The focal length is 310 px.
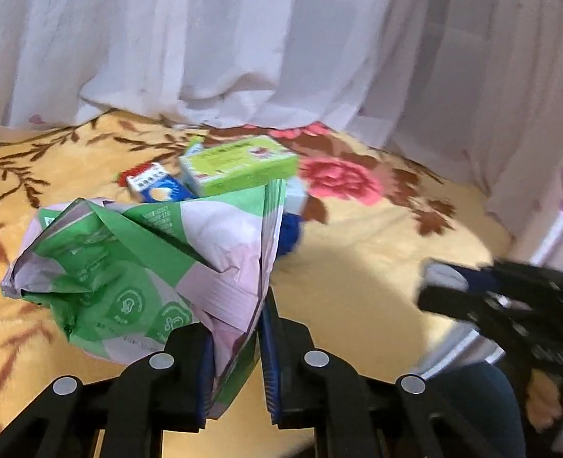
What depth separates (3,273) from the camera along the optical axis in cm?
24.6

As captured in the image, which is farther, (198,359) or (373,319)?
(373,319)

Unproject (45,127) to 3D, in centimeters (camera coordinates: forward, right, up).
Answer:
(45.9, -45.1, 20.0)

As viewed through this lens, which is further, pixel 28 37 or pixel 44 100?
pixel 44 100

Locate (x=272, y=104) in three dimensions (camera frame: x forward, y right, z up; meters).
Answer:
(0.738, -0.016, 0.310)

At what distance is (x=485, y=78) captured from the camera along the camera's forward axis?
0.68m

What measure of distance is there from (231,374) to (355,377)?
4.5 cm

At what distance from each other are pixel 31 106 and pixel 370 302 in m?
0.63

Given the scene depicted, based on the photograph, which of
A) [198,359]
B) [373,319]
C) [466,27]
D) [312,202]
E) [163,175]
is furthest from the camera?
[466,27]

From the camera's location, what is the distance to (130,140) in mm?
537

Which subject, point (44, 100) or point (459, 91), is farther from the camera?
point (459, 91)

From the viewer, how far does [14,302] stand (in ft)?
0.74

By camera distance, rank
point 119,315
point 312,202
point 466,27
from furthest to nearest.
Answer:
point 466,27 → point 312,202 → point 119,315

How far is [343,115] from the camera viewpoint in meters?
0.81

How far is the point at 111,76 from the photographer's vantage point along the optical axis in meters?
0.50

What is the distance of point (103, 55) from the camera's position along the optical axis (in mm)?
465

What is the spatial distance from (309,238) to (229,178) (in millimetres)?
147

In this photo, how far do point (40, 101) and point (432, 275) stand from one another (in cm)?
63.3

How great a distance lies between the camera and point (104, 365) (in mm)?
200

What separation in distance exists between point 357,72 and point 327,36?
137 millimetres

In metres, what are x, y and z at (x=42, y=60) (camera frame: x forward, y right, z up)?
(0.361, -0.398, 0.293)

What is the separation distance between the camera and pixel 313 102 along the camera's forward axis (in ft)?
2.54

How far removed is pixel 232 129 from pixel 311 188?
0.850 feet
